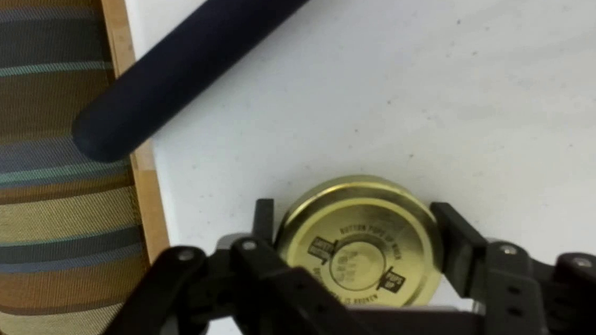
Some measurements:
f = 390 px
Prompt: Estimate depth: pixel (379, 277). Report lengths in cm. Roughly is fine. Spell it out.
Response: sixteen centimetres

Prompt: Find the depth of pixel (120, 59). Report lengths in cm. Roughly is fine. Spell it out.
Response: eighteen centimetres

Prompt: Need depth of pixel (198, 20) from the camera. Report lengths in cm. Roughly is fine. Spell it out.
Response: thirteen centimetres

Prompt: Let me check the distance from pixel (52, 214) to pixel (126, 174). Report lengths in cm. Roughly is fine. Spell it out.
Response: five centimetres

Prompt: Pixel (52, 214) or pixel (446, 107): which one is nearer the camera?
Response: pixel (446, 107)

Prompt: Find the distance between pixel (126, 174) and the camera. Report lengths in cm. Roughly is fine. Spell it out.
Response: twenty-three centimetres

